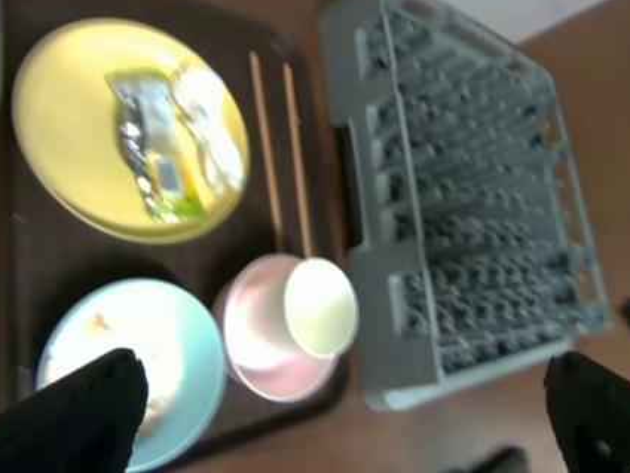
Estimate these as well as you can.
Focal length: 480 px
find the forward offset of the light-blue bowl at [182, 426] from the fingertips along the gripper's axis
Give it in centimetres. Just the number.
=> 16.3
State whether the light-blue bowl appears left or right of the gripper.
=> left
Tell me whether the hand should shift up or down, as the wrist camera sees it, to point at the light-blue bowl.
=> down
